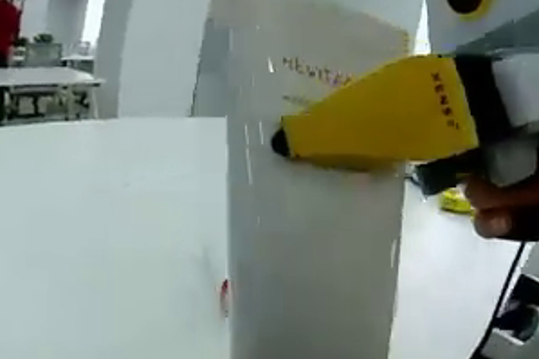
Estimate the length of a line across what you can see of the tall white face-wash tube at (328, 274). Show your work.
Actual span ≈ 4.2 cm
Edges: (230, 278), (394, 273)
Span in pixels = √((394 - 230)² + (278 - 273)²) = 164 px
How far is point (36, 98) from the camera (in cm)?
312.3
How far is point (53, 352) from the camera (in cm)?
25.1
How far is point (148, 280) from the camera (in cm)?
38.9
